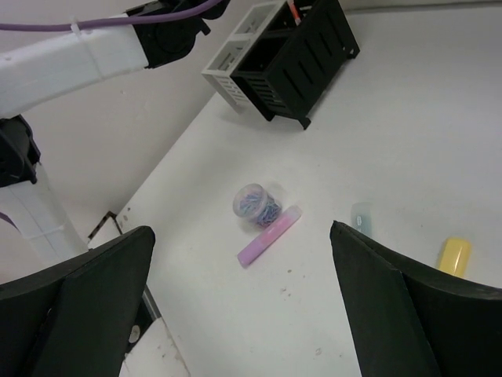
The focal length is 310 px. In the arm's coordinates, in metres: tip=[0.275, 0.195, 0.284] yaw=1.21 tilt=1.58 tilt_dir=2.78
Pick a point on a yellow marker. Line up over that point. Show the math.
Yellow marker: pixel (456, 255)
Where the gripper would land: (389, 345)
Error right in the picture ~ 0.090 m
Error up in the picture ~ 0.066 m
Picture right, in the arm's axes = (cos(yaw), sin(yaw)) = (cos(1.21), sin(1.21)) = (0.353, 0.936)
Picture up, in the arm's axes = (-sin(yaw), cos(yaw)) = (-0.936, 0.353)
Move = error right * picture right + error up * picture up = 0.090 * (0.353, 0.936) + 0.066 * (-0.936, 0.353) = (-0.030, 0.108) m
New position = tip + move = (0.275, 0.195) + (-0.030, 0.108) = (0.245, 0.303) m
Distance to move = sqrt((-0.030)**2 + 0.108**2) = 0.112 m
Lined up before the move (within 0.02 m)? 0.112 >= 0.02, so no
